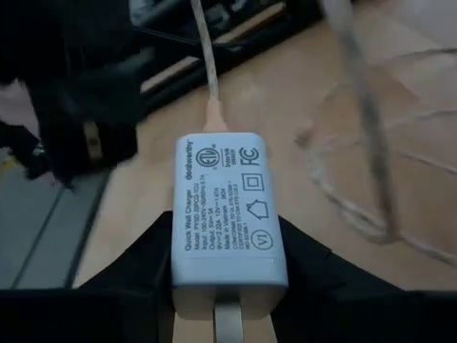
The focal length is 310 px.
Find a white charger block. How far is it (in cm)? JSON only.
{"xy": [228, 265], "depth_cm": 7.1}
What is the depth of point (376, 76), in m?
0.30
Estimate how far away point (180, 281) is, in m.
0.07
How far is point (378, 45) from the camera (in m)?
0.34
